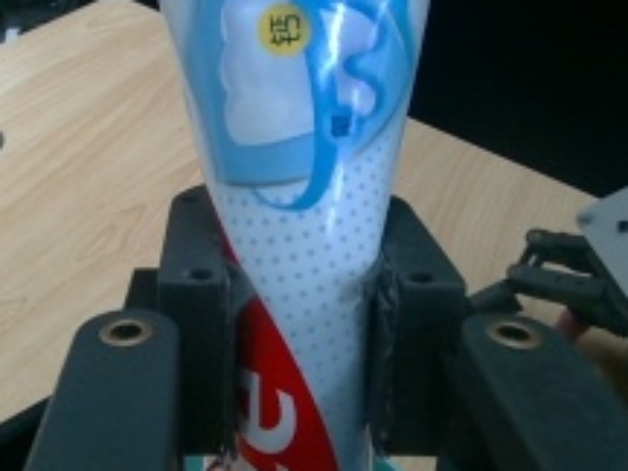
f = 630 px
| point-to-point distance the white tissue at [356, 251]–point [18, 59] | not in view |
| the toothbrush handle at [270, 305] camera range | can't see any toothbrush handle |
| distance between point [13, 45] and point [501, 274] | 16 in |
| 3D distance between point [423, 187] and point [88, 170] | 9 in |
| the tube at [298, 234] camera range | 3 in |
